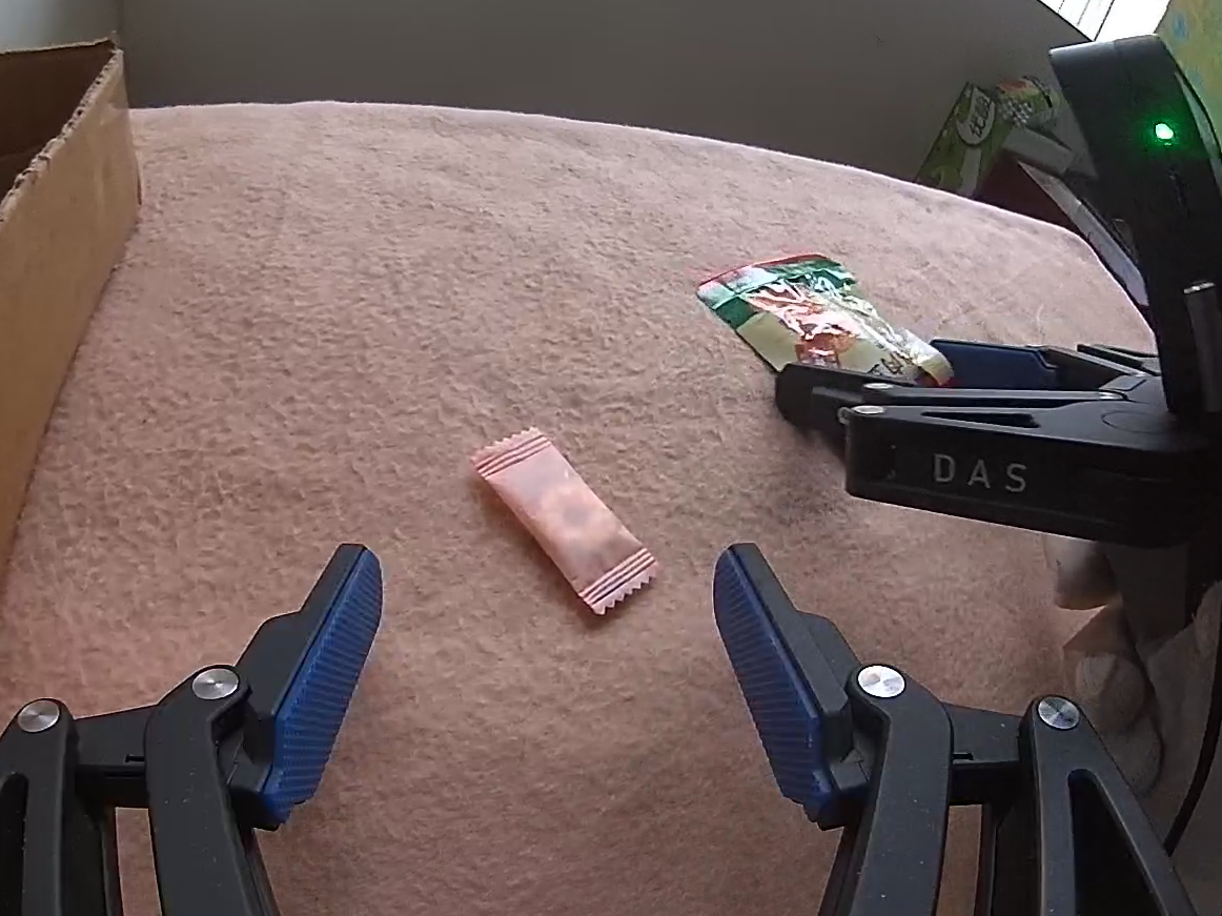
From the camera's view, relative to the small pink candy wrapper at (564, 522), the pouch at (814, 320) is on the right.
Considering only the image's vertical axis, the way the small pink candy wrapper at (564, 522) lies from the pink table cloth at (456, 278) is down.
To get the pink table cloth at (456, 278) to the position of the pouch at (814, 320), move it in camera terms 12.1 centimetres to the right, 1.0 centimetres down and 1.4 centimetres forward.
